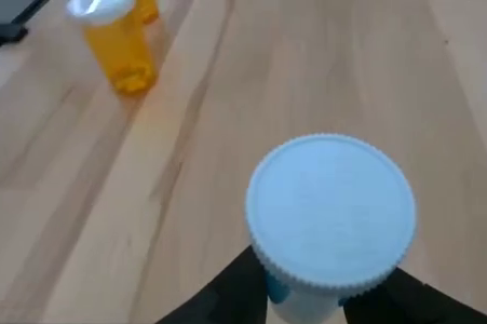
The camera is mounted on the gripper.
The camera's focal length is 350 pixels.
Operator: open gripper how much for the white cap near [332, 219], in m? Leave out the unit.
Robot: 0.025
